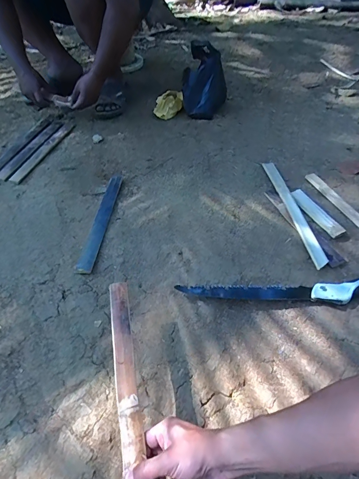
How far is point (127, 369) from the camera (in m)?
0.493
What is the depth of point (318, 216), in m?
0.828
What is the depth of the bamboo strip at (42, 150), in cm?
108.5
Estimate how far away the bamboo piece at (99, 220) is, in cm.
83.9
